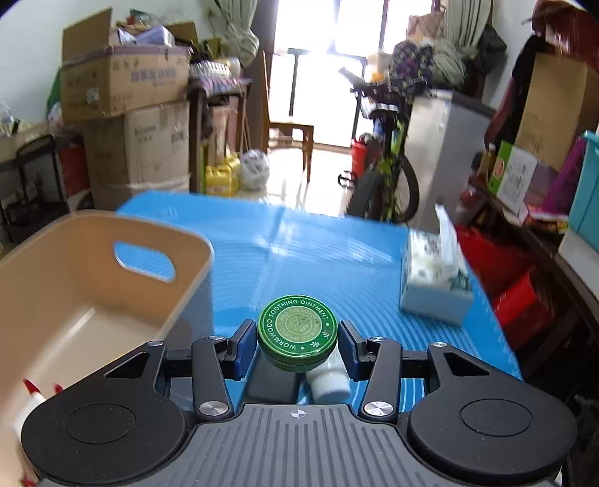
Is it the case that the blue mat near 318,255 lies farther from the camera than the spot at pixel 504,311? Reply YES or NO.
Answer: NO
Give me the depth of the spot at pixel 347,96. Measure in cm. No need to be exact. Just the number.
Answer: 264
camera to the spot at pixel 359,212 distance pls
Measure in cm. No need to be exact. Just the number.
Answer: 61
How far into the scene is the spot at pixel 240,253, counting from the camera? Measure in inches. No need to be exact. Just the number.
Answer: 16
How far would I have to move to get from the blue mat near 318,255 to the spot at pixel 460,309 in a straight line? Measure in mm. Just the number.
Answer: 220
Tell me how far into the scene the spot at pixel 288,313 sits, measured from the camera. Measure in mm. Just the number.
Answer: 136
